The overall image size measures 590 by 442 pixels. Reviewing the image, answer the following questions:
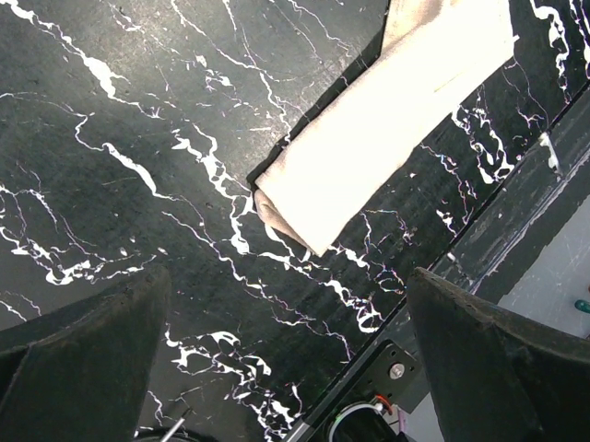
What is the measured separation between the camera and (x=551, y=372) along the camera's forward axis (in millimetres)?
67

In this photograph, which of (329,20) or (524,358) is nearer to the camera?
(524,358)

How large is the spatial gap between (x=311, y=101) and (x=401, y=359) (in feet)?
1.010

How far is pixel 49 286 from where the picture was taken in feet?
0.952

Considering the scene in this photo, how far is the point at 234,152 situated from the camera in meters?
0.316

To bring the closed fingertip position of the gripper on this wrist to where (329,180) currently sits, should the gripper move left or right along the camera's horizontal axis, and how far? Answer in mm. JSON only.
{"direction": "right", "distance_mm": 31}

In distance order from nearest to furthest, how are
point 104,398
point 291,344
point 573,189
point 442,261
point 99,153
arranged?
point 104,398, point 99,153, point 291,344, point 442,261, point 573,189

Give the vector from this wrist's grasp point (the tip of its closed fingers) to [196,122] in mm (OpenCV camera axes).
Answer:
(-71, -93, 150)

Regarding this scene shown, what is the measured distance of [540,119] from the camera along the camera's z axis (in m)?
0.431

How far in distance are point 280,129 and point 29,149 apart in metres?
0.179

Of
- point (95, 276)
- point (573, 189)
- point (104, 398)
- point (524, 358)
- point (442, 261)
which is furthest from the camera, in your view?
point (573, 189)

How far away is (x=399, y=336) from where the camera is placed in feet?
1.464

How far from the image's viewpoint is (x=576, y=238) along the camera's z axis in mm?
514

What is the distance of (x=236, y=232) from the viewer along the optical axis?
334mm

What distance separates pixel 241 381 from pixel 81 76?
28.9 cm

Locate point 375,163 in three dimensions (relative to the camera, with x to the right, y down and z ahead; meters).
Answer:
(0.068, -0.048, 0.335)

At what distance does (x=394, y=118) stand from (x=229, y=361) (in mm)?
259

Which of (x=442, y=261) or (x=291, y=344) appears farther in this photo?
(x=442, y=261)

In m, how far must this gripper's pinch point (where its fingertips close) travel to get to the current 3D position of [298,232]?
0.176

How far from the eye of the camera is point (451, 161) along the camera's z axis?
15.77 inches

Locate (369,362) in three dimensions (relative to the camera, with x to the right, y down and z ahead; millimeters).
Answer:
(81, 155, 435)

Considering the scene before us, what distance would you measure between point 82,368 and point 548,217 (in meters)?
0.532

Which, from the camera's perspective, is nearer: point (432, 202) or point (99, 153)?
point (99, 153)

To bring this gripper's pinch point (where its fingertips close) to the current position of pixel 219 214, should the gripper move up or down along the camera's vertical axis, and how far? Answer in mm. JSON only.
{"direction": "up", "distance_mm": 25}

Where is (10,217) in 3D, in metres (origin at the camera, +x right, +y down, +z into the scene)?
(-0.195, -0.002, 0.269)

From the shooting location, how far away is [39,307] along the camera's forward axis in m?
0.291

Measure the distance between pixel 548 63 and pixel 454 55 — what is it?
16.3 centimetres
